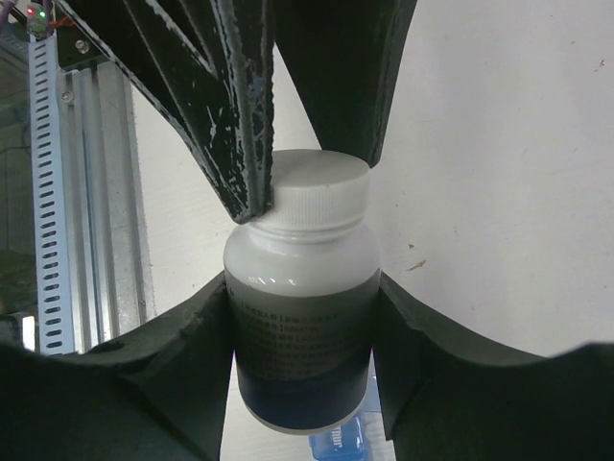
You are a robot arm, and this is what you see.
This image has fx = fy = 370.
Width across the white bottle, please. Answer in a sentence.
A gripper closing on the white bottle needs an opening of about 45 mm.

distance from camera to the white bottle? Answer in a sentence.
Along the camera's viewing axis, the white bottle is 101 mm out.

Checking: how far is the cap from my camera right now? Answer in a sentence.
The estimated depth of the cap from the camera is 94 mm.

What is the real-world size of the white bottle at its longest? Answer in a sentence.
In the real world, the longest dimension of the white bottle is about 93 mm.

